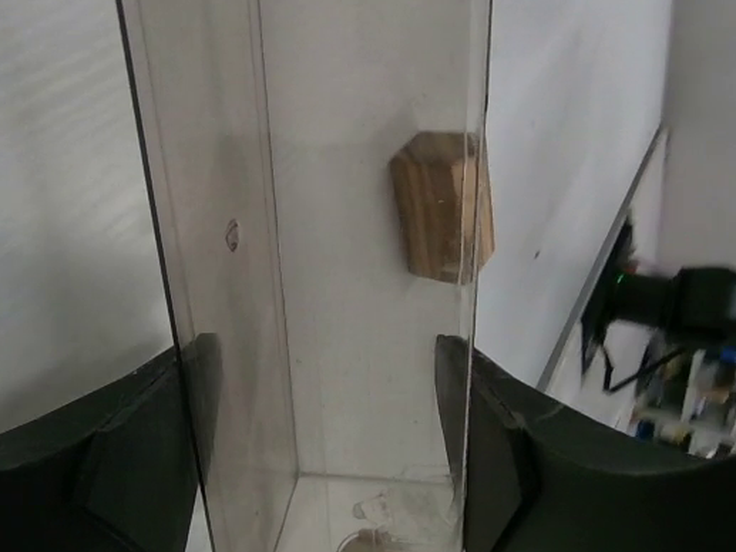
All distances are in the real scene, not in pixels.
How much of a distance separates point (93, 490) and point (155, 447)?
0.025 metres

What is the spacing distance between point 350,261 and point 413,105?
3.0 cm

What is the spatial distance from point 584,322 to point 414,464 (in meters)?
0.529

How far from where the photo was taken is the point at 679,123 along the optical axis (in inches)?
30.99

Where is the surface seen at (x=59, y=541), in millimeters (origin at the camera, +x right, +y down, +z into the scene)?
(-39, 34, 68)

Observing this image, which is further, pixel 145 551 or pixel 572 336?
pixel 572 336

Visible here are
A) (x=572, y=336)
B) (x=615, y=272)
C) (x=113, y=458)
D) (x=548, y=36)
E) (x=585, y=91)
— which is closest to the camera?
(x=113, y=458)

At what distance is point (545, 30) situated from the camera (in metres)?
0.337

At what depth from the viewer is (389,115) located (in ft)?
0.313

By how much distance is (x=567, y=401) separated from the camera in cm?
61.5

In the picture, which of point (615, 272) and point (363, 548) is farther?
point (615, 272)

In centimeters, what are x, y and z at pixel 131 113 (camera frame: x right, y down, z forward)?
(-5.5, -3.8, 12.7)

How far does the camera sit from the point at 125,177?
0.129 meters

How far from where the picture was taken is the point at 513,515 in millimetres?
84

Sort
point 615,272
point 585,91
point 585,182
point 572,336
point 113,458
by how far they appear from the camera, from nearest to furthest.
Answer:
point 113,458
point 585,91
point 585,182
point 572,336
point 615,272

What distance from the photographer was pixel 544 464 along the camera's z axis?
0.234 ft

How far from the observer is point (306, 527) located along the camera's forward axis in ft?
0.410

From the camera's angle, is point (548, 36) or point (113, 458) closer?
point (113, 458)

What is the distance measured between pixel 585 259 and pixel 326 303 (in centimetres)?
50.5

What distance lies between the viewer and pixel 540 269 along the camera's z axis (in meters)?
0.431

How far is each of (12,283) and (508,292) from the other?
12.49 inches

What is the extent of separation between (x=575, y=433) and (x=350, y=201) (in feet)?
0.174

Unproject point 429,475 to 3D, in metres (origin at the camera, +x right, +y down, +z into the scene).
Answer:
(0.013, 0.042, 0.116)
